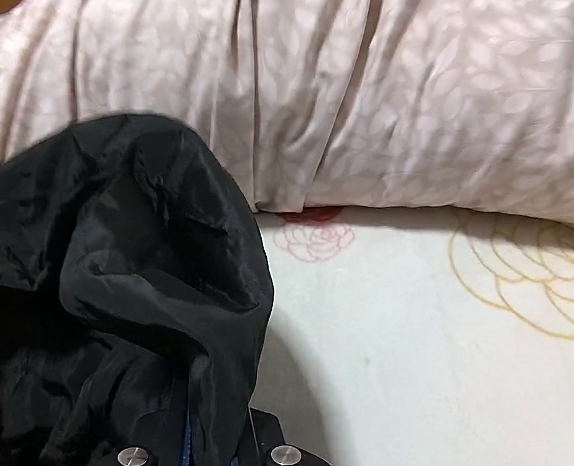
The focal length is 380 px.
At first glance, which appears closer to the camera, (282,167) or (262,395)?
(262,395)

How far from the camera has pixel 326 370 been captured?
0.872ft

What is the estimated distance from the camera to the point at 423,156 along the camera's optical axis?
28.0 centimetres

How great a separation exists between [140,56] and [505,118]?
0.989 feet

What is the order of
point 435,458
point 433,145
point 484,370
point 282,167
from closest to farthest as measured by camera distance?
point 435,458 → point 484,370 → point 433,145 → point 282,167

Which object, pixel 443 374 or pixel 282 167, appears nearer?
pixel 443 374

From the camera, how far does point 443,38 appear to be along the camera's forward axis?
0.871 ft

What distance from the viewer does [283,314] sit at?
30.9cm

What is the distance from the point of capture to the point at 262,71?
0.291 metres

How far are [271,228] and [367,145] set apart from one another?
140mm

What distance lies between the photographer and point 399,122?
283 millimetres

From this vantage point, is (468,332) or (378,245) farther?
(378,245)

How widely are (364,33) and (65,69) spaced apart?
290 millimetres

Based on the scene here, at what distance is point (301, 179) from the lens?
0.324 metres

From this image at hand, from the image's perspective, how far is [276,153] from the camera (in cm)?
31.3

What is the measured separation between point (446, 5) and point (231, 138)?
0.742ft

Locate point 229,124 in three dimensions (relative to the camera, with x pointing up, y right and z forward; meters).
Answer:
(0.088, -0.043, 0.301)

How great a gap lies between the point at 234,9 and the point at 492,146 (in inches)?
8.98

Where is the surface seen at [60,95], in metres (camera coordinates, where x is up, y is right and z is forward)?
(0.149, -0.218, 0.324)

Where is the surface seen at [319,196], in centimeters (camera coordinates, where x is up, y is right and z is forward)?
(3.2, 2.9, 33.1)

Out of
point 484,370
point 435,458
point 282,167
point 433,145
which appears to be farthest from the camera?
point 282,167

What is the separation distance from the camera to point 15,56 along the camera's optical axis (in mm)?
336

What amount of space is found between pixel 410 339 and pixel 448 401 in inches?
2.24
